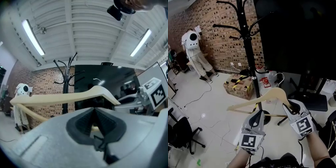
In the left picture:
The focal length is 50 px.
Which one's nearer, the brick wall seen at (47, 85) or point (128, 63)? The brick wall seen at (47, 85).
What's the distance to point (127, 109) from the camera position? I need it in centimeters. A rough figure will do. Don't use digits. Eleven centimetres.
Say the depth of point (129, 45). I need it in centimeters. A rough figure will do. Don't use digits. One hundred four centimetres.
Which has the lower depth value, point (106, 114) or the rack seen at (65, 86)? Point (106, 114).
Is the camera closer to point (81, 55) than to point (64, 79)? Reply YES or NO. NO.
